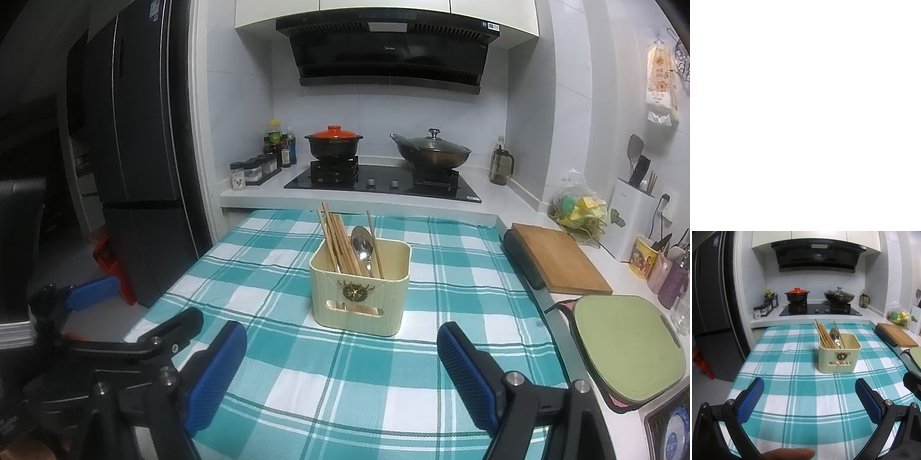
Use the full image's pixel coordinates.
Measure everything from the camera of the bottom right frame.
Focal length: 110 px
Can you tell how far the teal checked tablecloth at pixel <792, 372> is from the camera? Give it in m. approx. 0.446 m
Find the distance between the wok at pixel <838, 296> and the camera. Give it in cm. approx. 88.5 cm
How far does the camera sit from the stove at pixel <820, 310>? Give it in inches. approx. 39.2 in
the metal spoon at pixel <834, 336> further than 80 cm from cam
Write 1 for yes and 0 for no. 0
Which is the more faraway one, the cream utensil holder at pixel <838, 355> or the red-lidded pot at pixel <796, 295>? the red-lidded pot
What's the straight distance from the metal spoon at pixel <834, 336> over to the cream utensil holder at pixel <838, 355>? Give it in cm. approx. 10.9 cm
